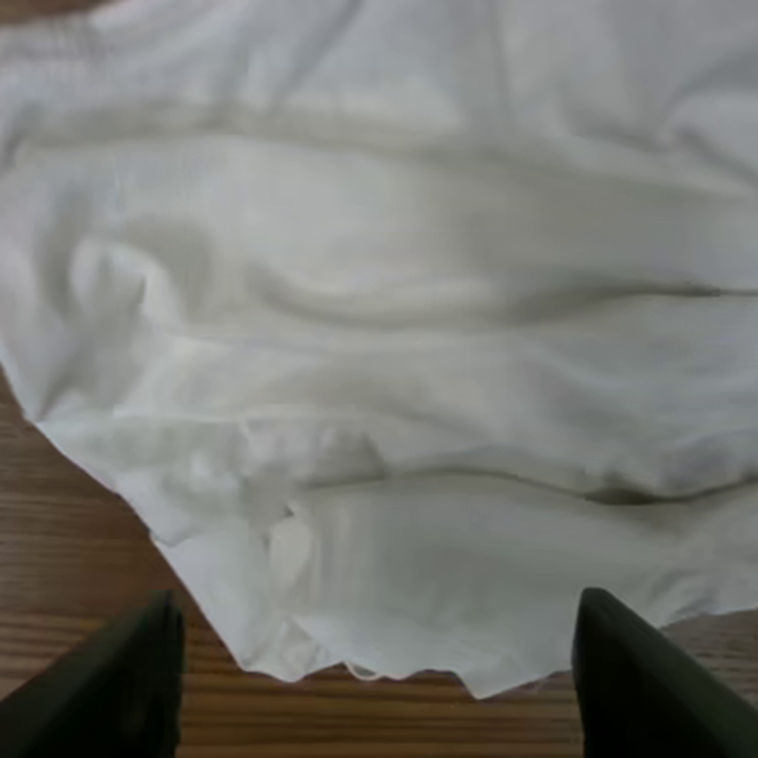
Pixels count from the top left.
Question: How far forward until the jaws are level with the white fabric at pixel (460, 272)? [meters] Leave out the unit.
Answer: 0.117

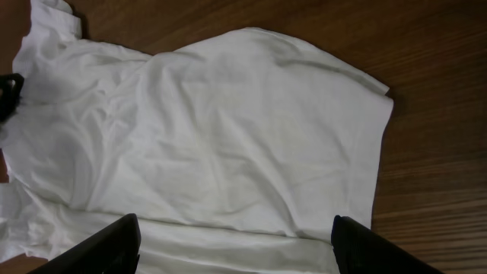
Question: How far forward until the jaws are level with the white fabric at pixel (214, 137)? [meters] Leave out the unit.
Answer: 0.205

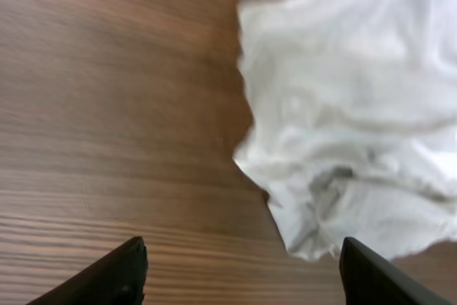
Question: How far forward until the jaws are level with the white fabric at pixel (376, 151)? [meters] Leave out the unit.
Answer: 0.119

